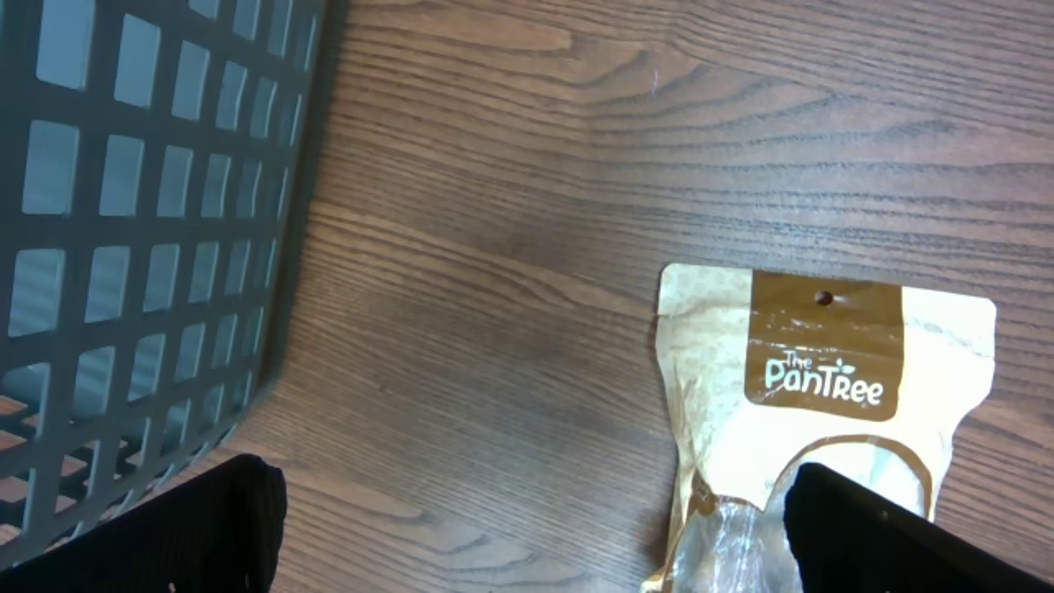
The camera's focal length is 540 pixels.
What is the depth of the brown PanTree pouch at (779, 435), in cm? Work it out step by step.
Physical size ≈ 13.1 cm
Edge pixels: (674, 428), (950, 448)
Apparent size = √((950 − 674)² + (448 − 428)²) = 277 px
Depth = focal length × physical size / apparent size = 540 × 13.1 / 277 = 25.5 cm
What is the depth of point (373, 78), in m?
0.301
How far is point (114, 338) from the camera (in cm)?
18.5
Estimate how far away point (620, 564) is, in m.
0.303
